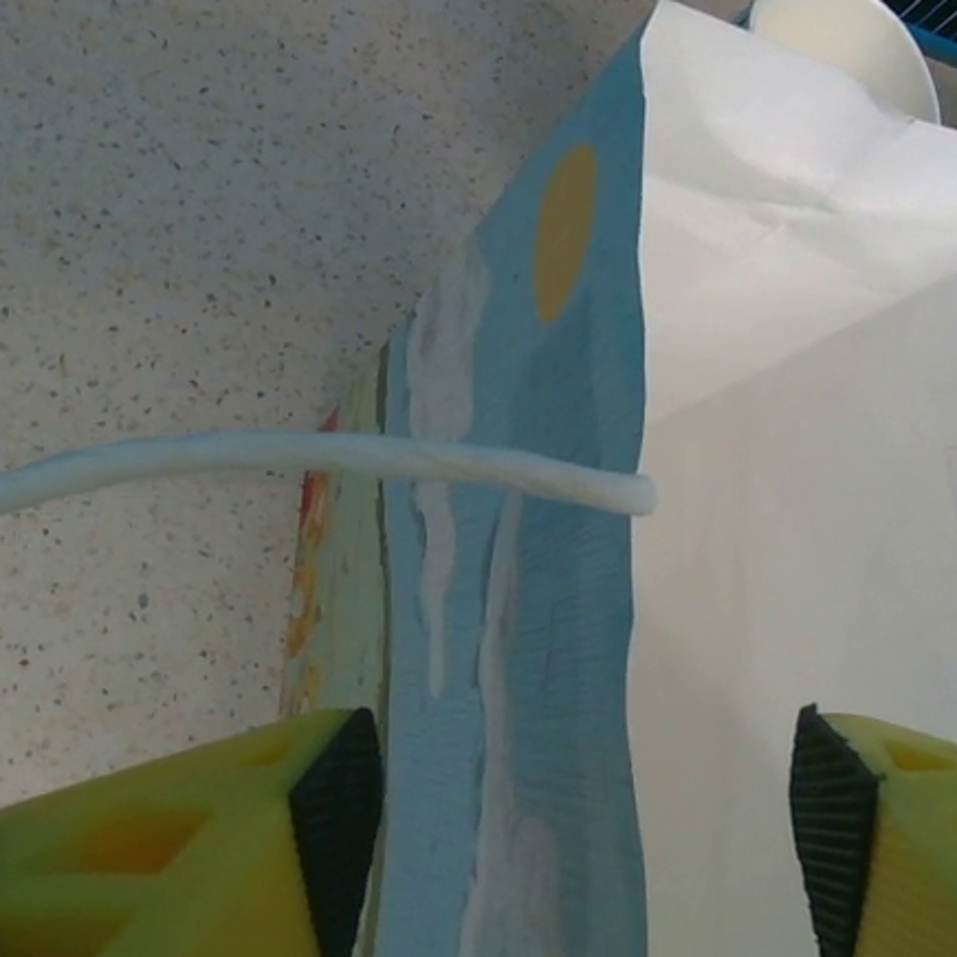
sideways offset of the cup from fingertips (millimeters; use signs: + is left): -80
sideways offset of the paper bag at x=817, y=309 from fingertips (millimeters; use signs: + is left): -58
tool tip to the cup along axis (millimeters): 281
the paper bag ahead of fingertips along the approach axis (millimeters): 144
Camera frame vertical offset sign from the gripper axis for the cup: up
